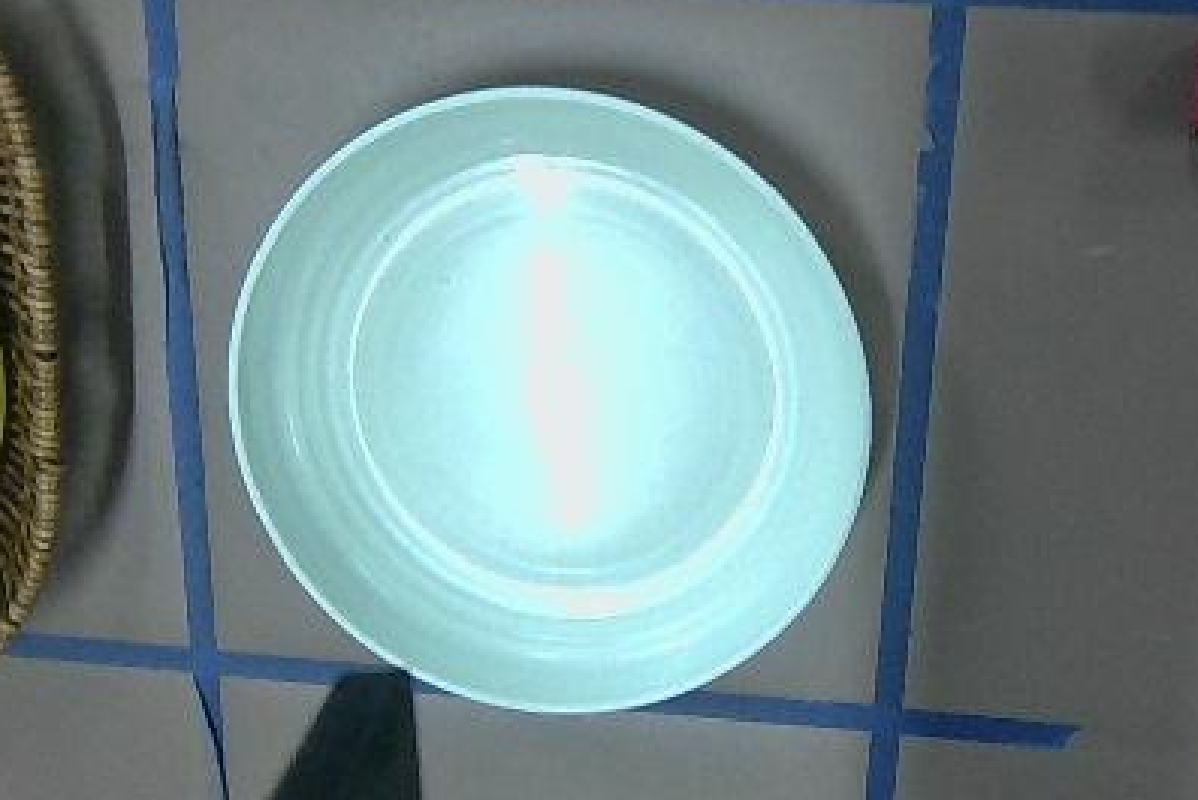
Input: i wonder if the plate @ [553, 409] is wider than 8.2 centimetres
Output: yes
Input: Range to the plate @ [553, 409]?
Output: The plate @ [553, 409] is at a depth of 44.3 centimetres.
